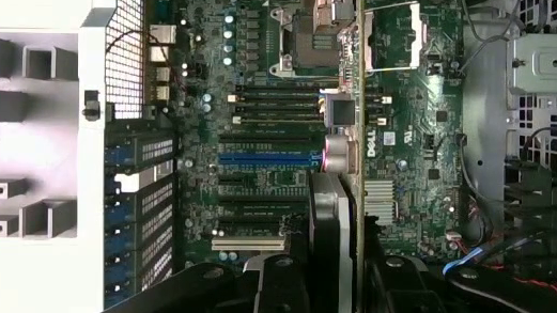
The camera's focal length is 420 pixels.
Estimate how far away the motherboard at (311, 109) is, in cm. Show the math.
Physical span: about 29.4 cm
Opposite edges: (164, 112), (460, 107)
Span in pixels = sqrt((460 - 164)^2 + (112 - 107)^2) = 296 px
Depth = focal length * physical span / span in pixels = 420 * 29.4 / 296 = 41.7 cm
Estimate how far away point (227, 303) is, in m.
0.096
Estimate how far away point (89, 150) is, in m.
0.262
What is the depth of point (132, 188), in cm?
30.6
